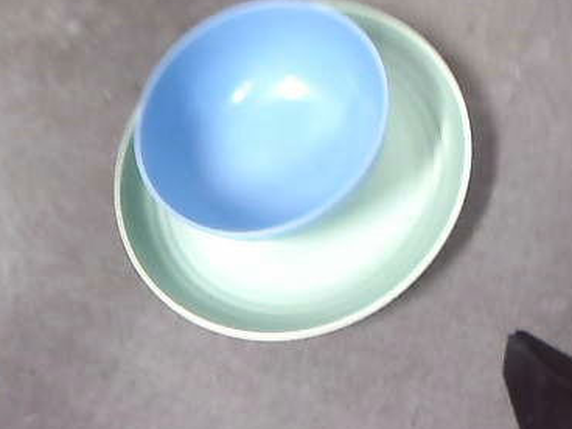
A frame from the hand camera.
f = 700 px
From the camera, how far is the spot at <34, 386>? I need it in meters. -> 0.405 m
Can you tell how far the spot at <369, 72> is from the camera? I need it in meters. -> 0.370 m
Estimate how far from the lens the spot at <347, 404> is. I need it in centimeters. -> 35.6 cm
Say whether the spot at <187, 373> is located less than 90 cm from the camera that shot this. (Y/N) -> Y
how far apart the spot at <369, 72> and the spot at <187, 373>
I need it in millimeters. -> 190 mm
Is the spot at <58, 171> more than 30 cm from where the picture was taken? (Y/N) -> Y
